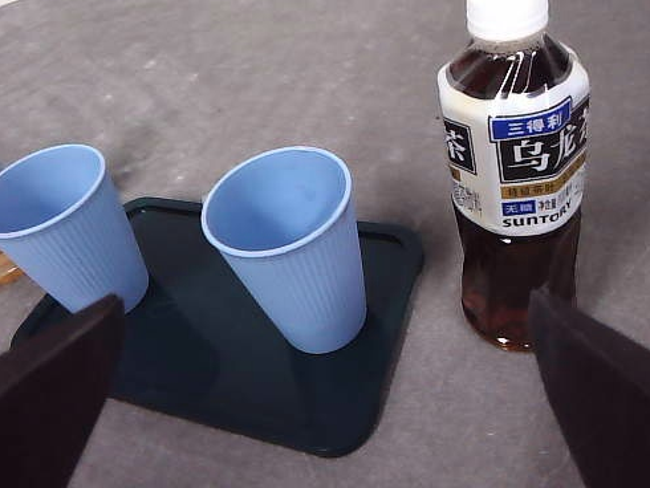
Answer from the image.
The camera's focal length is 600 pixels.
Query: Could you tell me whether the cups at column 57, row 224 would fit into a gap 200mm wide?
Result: Yes.
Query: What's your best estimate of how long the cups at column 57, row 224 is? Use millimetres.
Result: It's 122mm long.
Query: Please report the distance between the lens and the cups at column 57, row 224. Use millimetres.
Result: It's about 345mm away.
